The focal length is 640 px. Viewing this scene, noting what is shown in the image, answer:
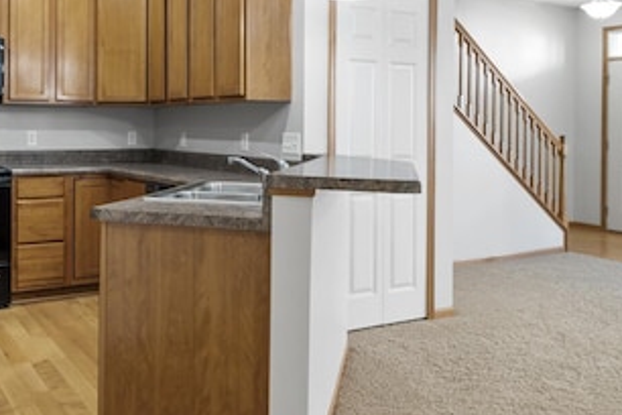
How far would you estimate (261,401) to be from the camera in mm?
2120

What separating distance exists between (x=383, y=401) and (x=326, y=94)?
1657 millimetres

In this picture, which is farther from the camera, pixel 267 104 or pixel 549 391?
pixel 267 104

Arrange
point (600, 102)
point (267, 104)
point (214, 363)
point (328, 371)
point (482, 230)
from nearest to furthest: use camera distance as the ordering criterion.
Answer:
point (214, 363) < point (328, 371) < point (267, 104) < point (482, 230) < point (600, 102)

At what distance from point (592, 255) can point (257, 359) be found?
18.2ft

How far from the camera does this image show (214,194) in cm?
289

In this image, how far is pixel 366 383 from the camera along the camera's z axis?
325 centimetres

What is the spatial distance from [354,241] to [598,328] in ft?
5.42

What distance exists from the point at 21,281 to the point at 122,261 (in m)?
2.51

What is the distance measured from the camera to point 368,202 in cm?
395

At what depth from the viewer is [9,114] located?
4605 mm

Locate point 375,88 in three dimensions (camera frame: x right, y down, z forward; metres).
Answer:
(0.37, -0.73, 3.95)

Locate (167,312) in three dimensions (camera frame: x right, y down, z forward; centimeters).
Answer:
(-49, 35, 216)

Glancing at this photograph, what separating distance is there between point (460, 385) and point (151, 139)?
10.6 feet

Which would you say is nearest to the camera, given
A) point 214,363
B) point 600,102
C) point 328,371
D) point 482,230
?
point 214,363

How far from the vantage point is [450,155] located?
172 inches

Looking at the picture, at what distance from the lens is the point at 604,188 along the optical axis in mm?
8578

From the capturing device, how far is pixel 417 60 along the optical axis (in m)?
4.13

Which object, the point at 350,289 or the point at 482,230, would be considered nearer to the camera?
the point at 350,289

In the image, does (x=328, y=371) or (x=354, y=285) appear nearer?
(x=328, y=371)

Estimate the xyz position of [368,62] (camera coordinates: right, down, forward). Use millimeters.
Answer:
(333, -879, 3898)

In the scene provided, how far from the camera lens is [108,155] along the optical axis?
5137 mm

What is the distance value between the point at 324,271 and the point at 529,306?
117 inches
